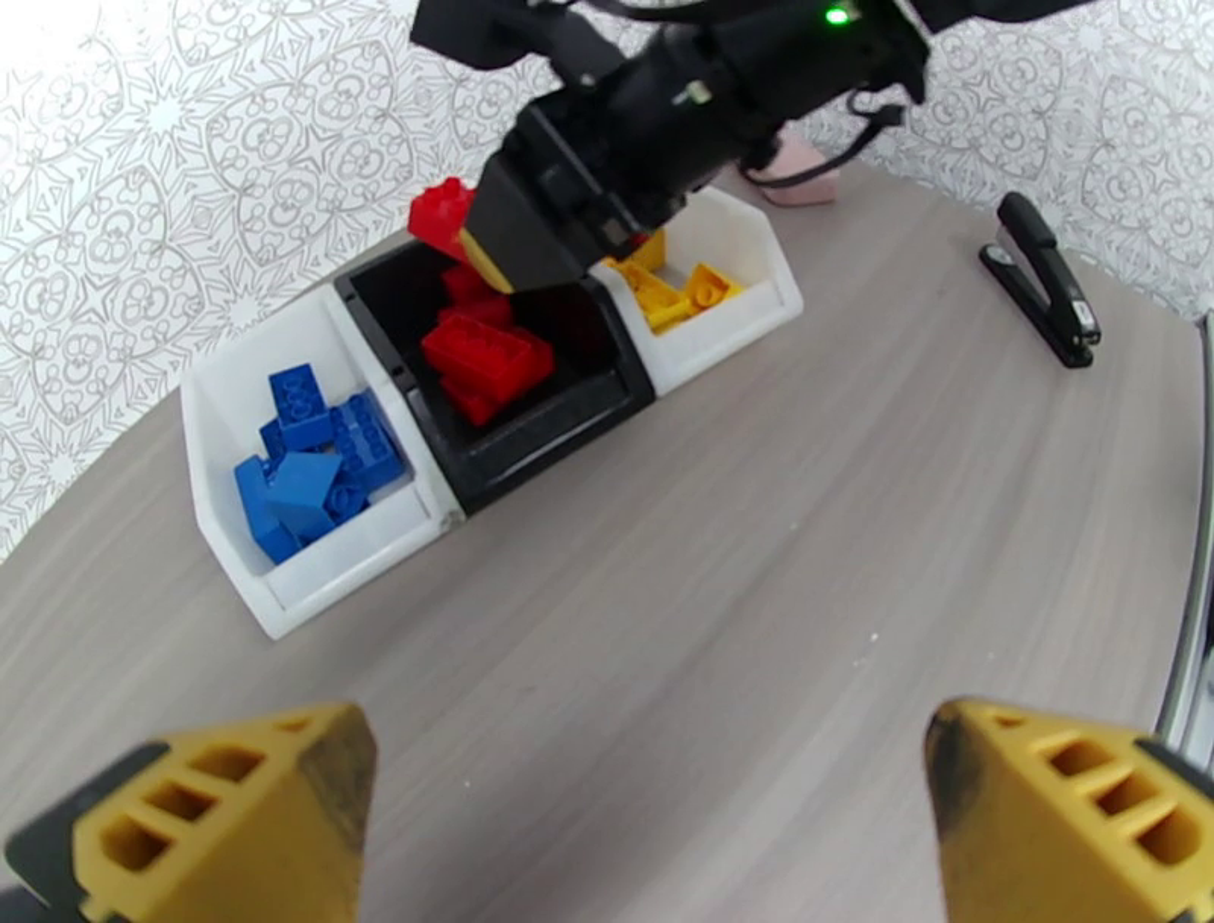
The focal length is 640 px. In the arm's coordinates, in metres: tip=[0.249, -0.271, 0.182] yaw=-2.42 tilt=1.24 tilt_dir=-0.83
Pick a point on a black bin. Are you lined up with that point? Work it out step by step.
Black bin: pixel (393, 296)
Where the gripper would land if it went straight down: (666, 852)
Gap right in the picture ≈ -0.166 m
Gap up in the picture ≈ 0.308 m
Picture right, in the arm's axes = (cos(yaw), sin(yaw)) = (cos(-2.42), sin(-2.42)) = (-0.751, -0.661)
Picture up, in the arm's axes = (-sin(yaw), cos(yaw)) = (0.661, -0.751)
Move = gap right · picture right + gap up · picture up = -0.166 · (-0.751, -0.661) + 0.308 · (0.661, -0.751) = (0.328, -0.122) m
Goal = tip + move = (0.249, -0.271) + (0.328, -0.122) = (0.577, -0.393) m
Length of the move = √(0.328² + (-0.122)²) = 0.350 m
Lined up (within 0.02 m)? 0.350 ≥ 0.02, so no
